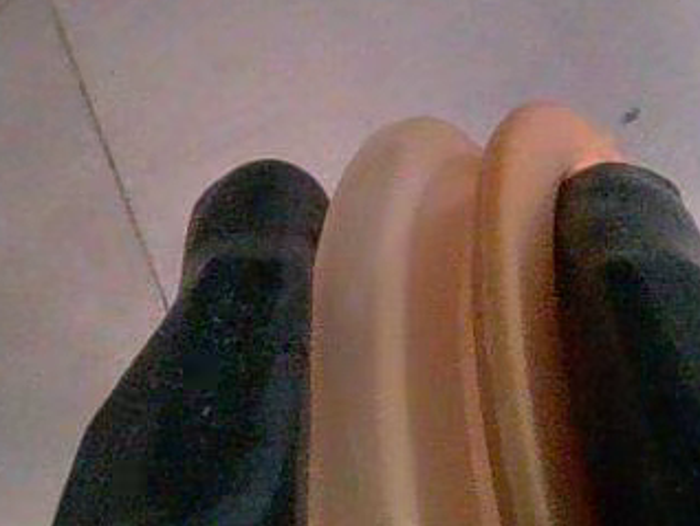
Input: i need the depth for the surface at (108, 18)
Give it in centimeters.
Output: 67 cm.
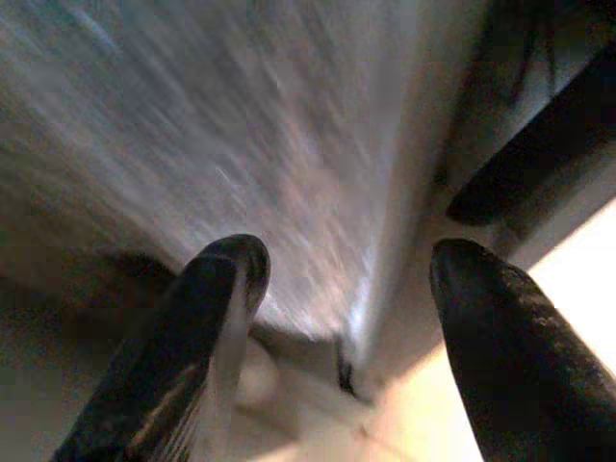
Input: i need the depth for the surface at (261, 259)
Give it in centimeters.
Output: 10 cm.
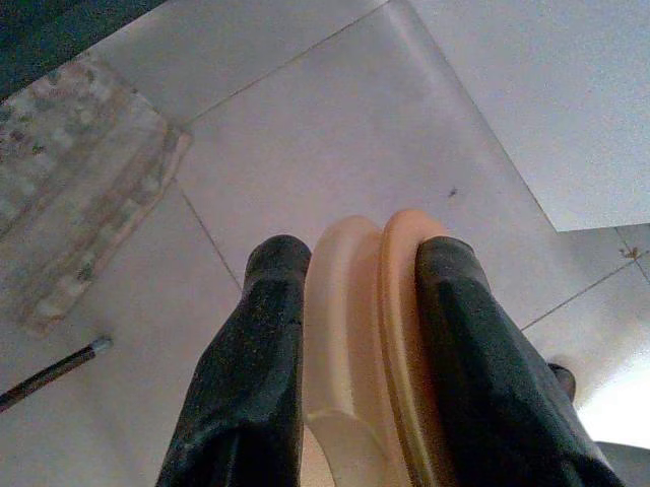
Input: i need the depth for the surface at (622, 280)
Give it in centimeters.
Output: 64 cm.
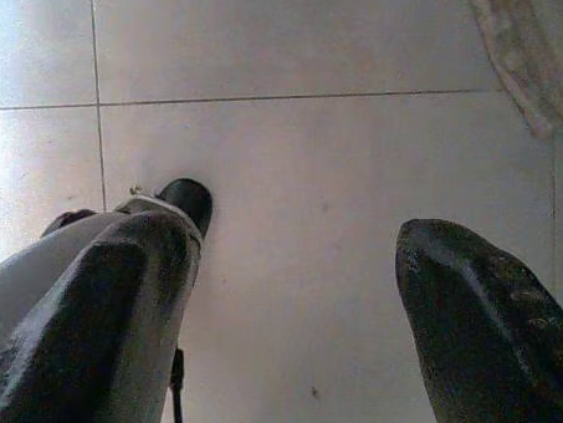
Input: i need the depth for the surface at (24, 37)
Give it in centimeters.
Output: 56 cm.
